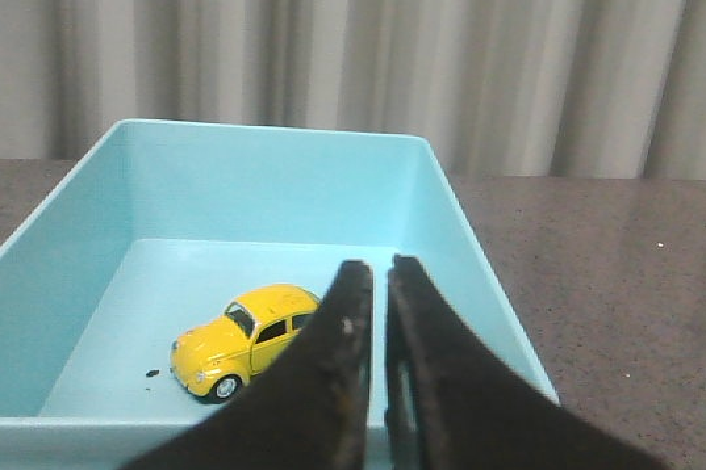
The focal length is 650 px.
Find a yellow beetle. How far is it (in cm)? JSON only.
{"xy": [214, 359], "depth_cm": 35.8}
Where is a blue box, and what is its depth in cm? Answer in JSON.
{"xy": [180, 217], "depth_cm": 51.6}
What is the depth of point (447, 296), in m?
0.394
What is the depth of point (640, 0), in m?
0.698
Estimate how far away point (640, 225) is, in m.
0.667
